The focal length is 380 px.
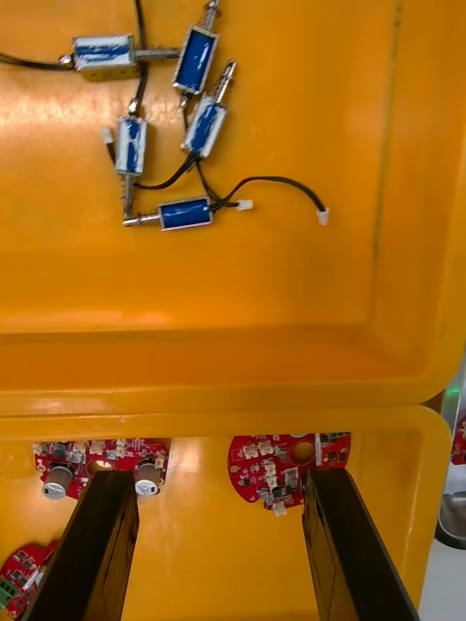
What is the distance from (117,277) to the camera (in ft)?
0.778

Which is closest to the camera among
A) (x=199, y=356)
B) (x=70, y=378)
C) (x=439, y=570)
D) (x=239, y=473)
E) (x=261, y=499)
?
(x=70, y=378)

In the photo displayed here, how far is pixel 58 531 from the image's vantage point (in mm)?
292

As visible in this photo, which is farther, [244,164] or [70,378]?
[244,164]

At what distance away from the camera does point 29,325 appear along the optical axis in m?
0.245

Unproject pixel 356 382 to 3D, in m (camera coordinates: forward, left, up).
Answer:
(0.191, -0.067, -0.041)

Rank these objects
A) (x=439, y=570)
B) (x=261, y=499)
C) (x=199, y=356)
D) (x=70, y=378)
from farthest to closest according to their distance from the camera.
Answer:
(x=439, y=570), (x=261, y=499), (x=199, y=356), (x=70, y=378)

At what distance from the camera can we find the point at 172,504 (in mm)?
287

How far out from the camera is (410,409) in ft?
0.642

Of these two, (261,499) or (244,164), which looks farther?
(261,499)

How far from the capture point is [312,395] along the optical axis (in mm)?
192

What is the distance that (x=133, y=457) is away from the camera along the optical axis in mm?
263

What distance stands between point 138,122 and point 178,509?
0.880 ft

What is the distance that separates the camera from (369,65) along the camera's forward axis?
0.207 meters

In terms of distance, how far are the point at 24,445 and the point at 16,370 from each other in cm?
9.7

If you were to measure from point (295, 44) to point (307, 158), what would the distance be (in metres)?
0.059

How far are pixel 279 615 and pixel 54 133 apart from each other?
1.341 ft

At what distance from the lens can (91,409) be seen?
190mm

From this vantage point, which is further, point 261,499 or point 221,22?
point 261,499

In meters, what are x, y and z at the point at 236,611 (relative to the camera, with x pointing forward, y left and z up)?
(0.322, -0.011, -0.266)

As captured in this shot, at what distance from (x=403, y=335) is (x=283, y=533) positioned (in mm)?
194

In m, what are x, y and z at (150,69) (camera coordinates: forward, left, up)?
(0.205, 0.040, 0.126)

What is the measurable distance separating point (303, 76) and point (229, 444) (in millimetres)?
239
